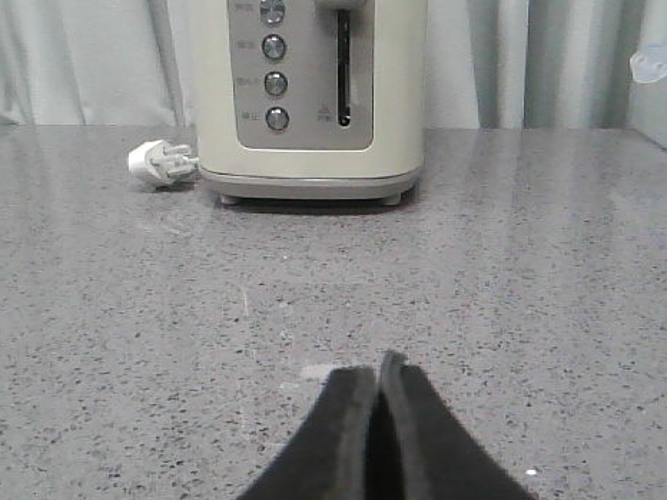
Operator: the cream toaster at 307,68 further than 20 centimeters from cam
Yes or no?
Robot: yes
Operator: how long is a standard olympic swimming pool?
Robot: 50 metres
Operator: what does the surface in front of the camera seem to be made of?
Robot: it looks like speckled grey stone, maybe granite.
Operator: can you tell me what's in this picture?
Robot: a cream toaster with a silver control panel sits on a speckled grey surface next to a white plug, with dark gripper fingers in the foreground.
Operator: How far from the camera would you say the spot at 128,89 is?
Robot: 68.4 centimeters
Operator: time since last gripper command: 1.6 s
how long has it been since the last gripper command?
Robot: it's been 1.6 seconds since the last gripper command.
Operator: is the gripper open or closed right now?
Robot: it looks closed
